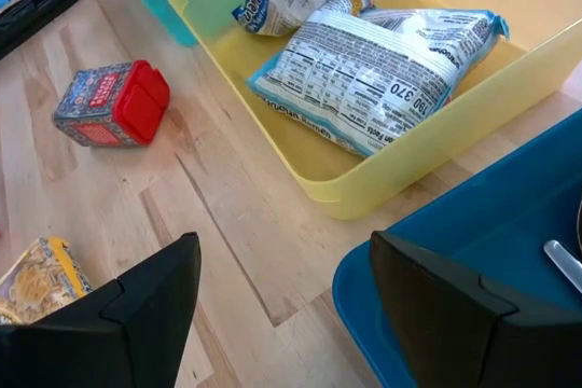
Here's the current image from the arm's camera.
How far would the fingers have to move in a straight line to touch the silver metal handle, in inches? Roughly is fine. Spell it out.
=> six inches
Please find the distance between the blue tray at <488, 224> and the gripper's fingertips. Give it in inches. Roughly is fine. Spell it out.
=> five inches
